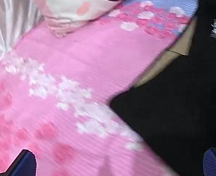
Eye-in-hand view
What is the distance between the spot at pixel column 14, row 156 and the pink flowered bed sheet at column 58, row 122, measured point to point?
[1] 0.16 m
[2] 0.42 m
[3] 0.10 m
[4] 0.25 m
-> 3
what is distance of the pink flowered bed sheet at column 58, row 122 to the camera
[1] 0.33 m
[2] 0.48 m
-> 1
What's the distance to the spot at pixel column 154, row 86 from the camera position?
[1] 0.47 m
[2] 0.32 m
-> 2
Depth to the spot at pixel column 141, row 159, please.
[1] 0.15 m
[2] 0.08 m
[3] 0.26 m
[4] 0.05 m
-> 3
In this picture, how far from the camera is the spot at pixel column 10, row 12?
[1] 0.24 m
[2] 0.51 m
-> 2
how far away is the spot at pixel column 154, row 86 from the spot at pixel column 10, row 12
[1] 0.24 m
[2] 0.45 m
-> 2
Camera distance of the spot at pixel column 14, row 156?
[1] 0.14 m
[2] 0.31 m
[3] 0.21 m
-> 2
